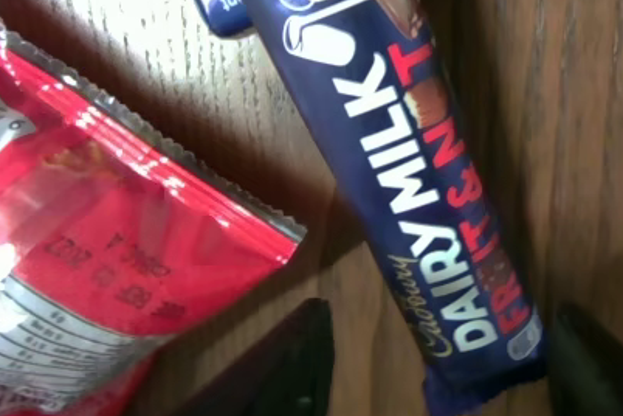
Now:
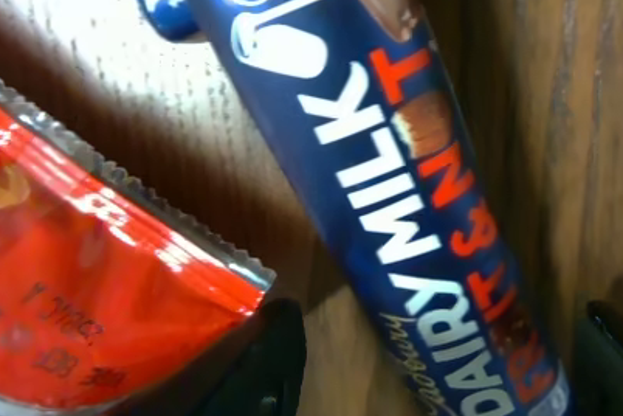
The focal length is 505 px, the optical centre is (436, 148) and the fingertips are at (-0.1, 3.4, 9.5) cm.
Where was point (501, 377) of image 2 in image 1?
[486, 310]
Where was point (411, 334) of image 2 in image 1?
[414, 273]
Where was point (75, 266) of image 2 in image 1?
[145, 220]
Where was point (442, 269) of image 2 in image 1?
[440, 217]
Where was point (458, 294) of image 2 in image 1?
[452, 238]
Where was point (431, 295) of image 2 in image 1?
[431, 239]
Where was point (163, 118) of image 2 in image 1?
[201, 103]
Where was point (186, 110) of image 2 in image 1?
[221, 96]
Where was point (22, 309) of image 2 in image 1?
[106, 254]
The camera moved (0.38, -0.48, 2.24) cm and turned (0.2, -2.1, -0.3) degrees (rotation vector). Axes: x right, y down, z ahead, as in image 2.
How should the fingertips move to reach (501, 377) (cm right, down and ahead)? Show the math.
Match in image 1: (486, 310)
Lens distortion: small
With the camera's turn undone = (486, 310) rotated by (-0.2, 2.1, 0.3) degrees = (504, 313)
Disparity in y = 313 - 377 = -64 px
Pixels from centre = 313 - 148 = 165 px
Depth = (focal length * move down - pixels from centre * move ahead) / disparity = (505 * (-0.48) - 165 * 2.24) / (-64) = (-242.4 - 369.6) / (-64) = -612 / (-64) = 9.6 cm
Right of the camera = (x - centre x) * depth / focal length = (501 - 436) * 9.6 / 505 = 1.2 cm
Down from the camera = (y - centre y) * depth / focal length = (377 - 148) * 9.6 / 505 = 4.4 cm
Offset = (right, down, depth) - fingertips = (1.2, 4.4, 9.6) - (-0.1, 3.4, 9.5) = (1.3, 1.0, 0.1) cm
Between the fingers? yes
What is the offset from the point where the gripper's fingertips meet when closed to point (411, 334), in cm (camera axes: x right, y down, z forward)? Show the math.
Match in image 1: (414, 273)
Lens distortion: small
With the camera's turn undone = (414, 273) rotated by (-0.2, 2.1, 0.3) degrees = (432, 275)
Disparity in y = 275 - 334 = -59 px
Pixels from centre = 275 - 148 = 127 px
Depth = (focal length * move down - pixels from centre * move ahead) / disparity = (505 * (-0.48) - 127 * 2.24) / (-59) = (-242.4 - 284.48) / (-59) = -526.88 / (-59) = 8.9 cm
Right of the camera = (x - centre x) * depth / focal length = (411 - 436) * 8.9 / 505 = -0.4 cm
Down from the camera = (y - centre y) * depth / focal length = (334 - 148) * 8.9 / 505 = 3.3 cm
Offset = (right, down, depth) - fingertips = (-0.4, 3.3, 8.9) - (-0.1, 3.4, 9.5) = (-0.3, -0.1, -0.6) cm
Between the fingers? yes
